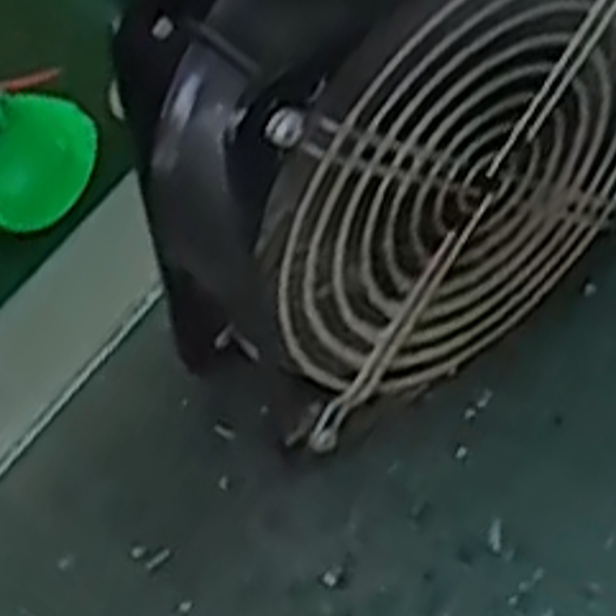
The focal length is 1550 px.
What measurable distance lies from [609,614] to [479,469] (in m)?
0.052

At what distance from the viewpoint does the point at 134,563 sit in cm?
41.5

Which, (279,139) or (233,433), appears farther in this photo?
(233,433)

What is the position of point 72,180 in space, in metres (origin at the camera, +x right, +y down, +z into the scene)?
(-0.074, -0.040, 0.483)

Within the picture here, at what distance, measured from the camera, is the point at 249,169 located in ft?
1.093

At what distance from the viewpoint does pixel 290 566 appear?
0.416 m

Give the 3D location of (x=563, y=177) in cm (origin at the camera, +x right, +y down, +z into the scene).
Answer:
(6.4, -3.3, 40.0)

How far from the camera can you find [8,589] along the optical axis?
415 millimetres

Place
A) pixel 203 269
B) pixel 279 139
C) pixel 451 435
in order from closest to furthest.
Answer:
pixel 279 139 < pixel 203 269 < pixel 451 435

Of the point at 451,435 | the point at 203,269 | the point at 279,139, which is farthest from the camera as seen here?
the point at 451,435

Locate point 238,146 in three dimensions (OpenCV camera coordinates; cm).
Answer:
(-1.5, -3.4, 32.9)

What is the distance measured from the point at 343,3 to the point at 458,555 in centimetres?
15.7

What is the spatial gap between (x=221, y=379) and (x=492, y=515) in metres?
0.085

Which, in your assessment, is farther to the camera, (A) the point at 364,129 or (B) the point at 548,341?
(B) the point at 548,341

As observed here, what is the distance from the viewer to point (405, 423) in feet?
1.435

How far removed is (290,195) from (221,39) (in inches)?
1.48

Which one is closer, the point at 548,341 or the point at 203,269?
the point at 203,269

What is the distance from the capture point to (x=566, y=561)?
409mm

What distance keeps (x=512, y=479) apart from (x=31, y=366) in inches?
5.53

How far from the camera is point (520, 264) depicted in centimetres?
42.1

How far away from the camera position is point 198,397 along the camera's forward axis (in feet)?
1.446

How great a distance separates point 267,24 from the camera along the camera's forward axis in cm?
33.8

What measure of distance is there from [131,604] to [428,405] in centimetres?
10.0
